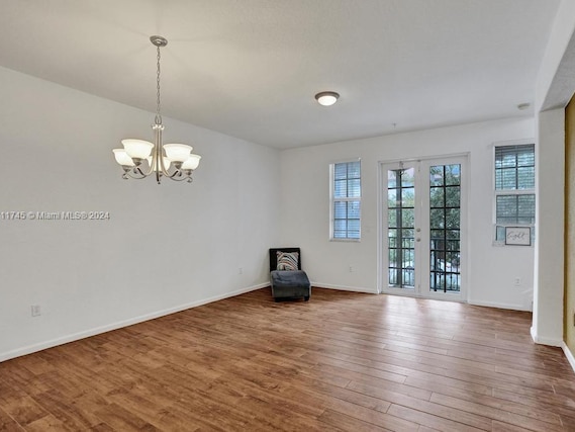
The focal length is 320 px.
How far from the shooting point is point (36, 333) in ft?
10.7

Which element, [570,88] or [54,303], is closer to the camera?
[570,88]

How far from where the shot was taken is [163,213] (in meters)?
4.41

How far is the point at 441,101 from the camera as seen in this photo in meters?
3.74

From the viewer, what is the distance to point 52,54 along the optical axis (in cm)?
278

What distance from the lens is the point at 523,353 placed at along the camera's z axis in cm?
292

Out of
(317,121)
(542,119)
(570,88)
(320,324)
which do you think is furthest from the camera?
(317,121)

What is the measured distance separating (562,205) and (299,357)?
2916 mm

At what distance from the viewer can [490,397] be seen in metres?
2.24

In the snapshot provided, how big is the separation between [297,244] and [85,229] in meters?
3.65

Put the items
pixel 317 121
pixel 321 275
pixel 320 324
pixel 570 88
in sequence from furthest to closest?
pixel 321 275 > pixel 317 121 > pixel 320 324 > pixel 570 88

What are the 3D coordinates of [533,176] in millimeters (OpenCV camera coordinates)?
(3371, -541, 4213)

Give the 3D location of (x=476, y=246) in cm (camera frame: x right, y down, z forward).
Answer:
(278, 44, 455)

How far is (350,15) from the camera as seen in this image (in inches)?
85.1

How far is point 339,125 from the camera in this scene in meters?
4.79

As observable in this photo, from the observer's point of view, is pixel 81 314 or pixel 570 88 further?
pixel 81 314

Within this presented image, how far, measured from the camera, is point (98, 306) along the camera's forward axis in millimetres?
3731

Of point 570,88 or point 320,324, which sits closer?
point 570,88

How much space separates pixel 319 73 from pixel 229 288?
372 cm

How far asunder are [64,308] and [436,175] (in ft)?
17.1

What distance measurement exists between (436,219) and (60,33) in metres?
4.98

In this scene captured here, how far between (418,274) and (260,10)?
443cm

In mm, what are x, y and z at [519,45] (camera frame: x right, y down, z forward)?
(1864, -1368, 2466)
